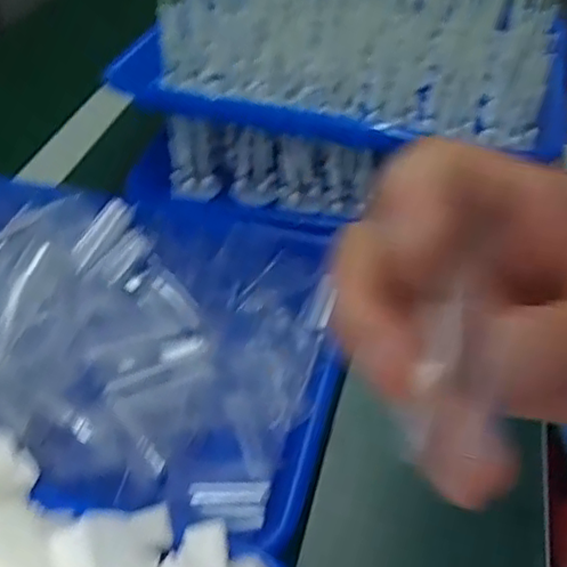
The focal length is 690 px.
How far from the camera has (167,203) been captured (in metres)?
0.52

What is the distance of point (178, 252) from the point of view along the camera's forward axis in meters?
0.47

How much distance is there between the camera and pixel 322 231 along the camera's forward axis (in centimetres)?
49.9

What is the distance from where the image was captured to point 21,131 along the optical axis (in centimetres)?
211.0

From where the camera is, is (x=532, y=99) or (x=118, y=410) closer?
(x=118, y=410)

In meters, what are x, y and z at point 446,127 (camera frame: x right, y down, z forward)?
(0.110, -0.106, 0.462)

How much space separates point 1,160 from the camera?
2316 mm

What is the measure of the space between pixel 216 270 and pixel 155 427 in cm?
12.5

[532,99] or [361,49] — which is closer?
[532,99]

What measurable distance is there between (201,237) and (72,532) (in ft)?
0.84

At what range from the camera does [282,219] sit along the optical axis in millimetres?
508

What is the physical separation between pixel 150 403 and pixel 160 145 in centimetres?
24.8

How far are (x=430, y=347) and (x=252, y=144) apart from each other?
428mm

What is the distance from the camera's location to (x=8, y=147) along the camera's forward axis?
2.24 metres

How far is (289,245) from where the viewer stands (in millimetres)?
483

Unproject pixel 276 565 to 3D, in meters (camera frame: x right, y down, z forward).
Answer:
(-0.003, 0.128, 0.317)

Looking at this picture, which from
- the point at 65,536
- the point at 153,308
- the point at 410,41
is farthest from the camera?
the point at 410,41

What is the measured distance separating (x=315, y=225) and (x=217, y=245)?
77mm

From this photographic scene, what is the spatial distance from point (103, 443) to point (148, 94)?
10.41 inches

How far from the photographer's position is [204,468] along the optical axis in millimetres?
370

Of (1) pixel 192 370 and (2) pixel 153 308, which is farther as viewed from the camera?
(2) pixel 153 308

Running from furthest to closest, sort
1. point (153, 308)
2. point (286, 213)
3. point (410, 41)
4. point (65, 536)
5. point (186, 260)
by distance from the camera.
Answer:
point (410, 41) → point (286, 213) → point (186, 260) → point (153, 308) → point (65, 536)

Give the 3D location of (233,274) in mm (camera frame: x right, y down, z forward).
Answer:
(-33, -6, 455)
